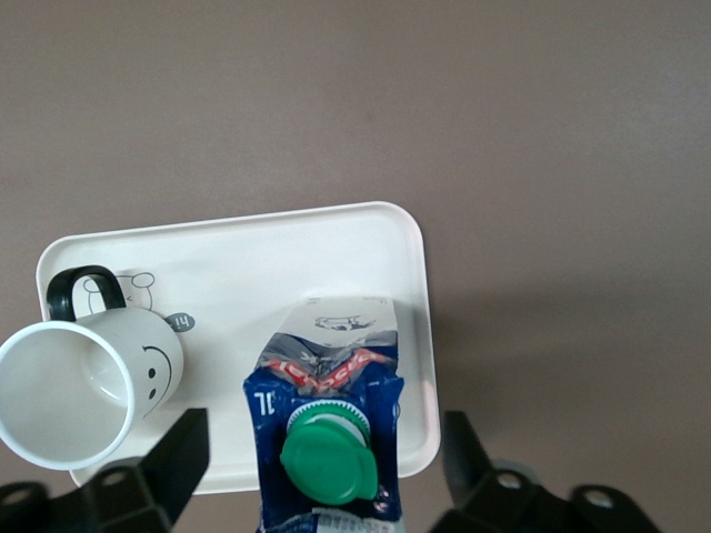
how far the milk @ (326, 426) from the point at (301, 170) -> 23.5 centimeters.
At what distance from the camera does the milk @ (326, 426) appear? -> 14.5 centimeters.
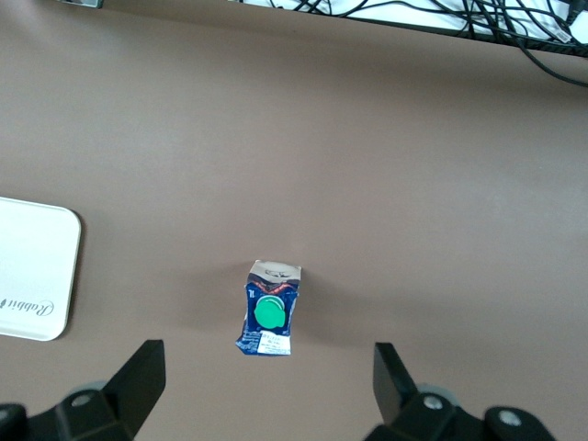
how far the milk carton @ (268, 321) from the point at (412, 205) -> 31.6 centimeters.
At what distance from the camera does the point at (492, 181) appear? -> 57.7 centimeters.
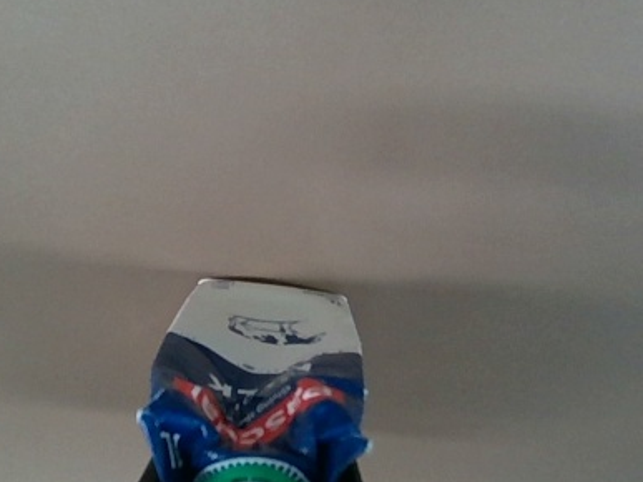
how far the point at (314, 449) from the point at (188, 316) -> 10.3 centimeters.
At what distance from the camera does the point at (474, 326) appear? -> 32.8 centimeters.
